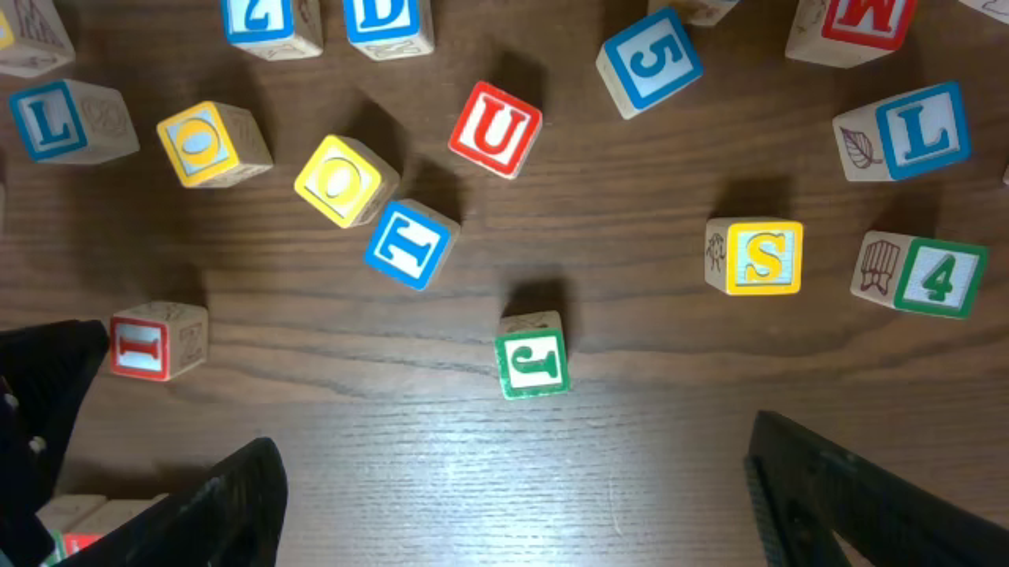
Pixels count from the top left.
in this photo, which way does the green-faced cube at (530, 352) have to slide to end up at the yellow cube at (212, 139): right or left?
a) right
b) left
b
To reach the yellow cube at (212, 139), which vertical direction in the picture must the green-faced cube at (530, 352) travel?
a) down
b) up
b
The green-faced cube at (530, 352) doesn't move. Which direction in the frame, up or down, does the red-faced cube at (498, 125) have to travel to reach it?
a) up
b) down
b
